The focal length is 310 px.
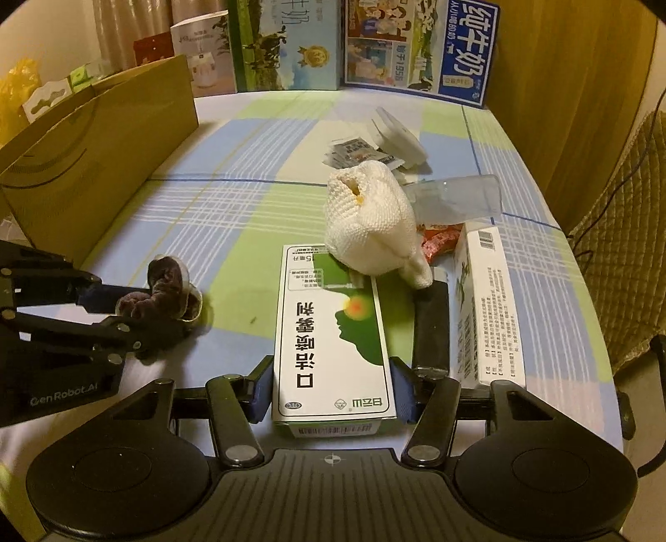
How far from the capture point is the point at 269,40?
0.427 m

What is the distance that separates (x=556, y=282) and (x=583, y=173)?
69.0cm

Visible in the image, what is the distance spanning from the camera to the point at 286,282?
17.7 centimetres

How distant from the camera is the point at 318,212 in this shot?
271 mm

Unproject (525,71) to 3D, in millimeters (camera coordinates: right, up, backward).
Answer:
(422, 472, -454)

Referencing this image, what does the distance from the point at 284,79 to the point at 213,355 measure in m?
0.540

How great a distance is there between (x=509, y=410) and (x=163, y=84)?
458mm

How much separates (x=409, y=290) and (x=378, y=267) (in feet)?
0.166

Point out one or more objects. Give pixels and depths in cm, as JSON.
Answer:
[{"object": "white knitted pouch", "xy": [371, 225], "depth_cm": 15.5}, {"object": "open cardboard box", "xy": [92, 167], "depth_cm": 22.1}]

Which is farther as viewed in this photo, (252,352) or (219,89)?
(219,89)

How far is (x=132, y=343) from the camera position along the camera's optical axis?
13.3 centimetres

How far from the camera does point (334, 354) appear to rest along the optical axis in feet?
0.439

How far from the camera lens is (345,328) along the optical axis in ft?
0.465

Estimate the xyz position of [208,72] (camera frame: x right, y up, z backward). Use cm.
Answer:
(-24.9, 43.6, -48.1)

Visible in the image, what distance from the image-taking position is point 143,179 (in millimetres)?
315

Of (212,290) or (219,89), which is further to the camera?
(219,89)

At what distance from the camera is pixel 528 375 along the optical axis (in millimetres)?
168

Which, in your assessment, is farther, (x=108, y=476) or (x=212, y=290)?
(x=212, y=290)
